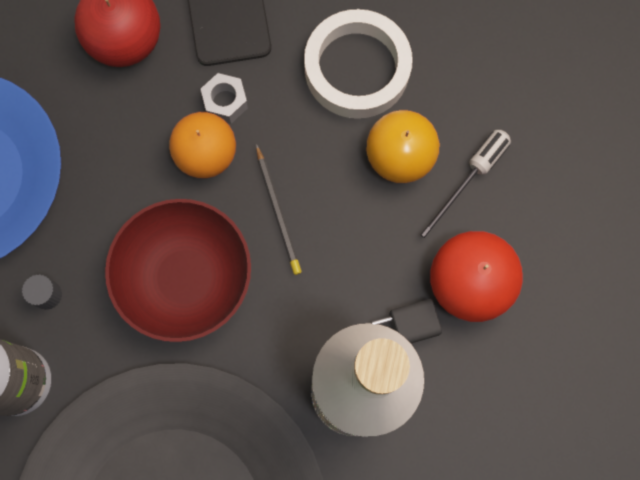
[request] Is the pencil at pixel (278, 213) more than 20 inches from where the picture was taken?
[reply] Yes
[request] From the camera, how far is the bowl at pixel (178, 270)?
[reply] 30.8 inches from the camera.
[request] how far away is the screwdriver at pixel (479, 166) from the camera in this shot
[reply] Its depth is about 31.3 inches.
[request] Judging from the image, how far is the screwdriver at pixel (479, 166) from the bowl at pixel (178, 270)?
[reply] Best guess: 11.6 inches.
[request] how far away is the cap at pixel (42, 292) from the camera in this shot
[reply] It's 29.6 inches away.
